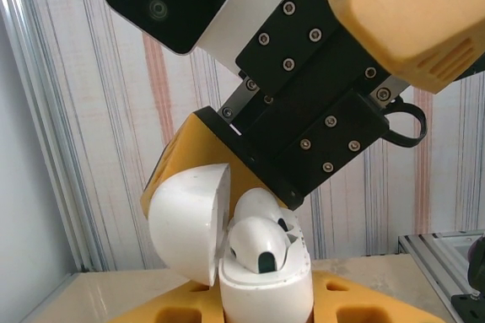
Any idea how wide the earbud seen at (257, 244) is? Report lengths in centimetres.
1.3 centimetres.
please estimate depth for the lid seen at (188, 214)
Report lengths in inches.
2.8 inches.
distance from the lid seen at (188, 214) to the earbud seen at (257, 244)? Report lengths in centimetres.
1.7 centimetres.
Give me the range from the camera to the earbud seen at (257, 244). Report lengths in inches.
2.7 inches.
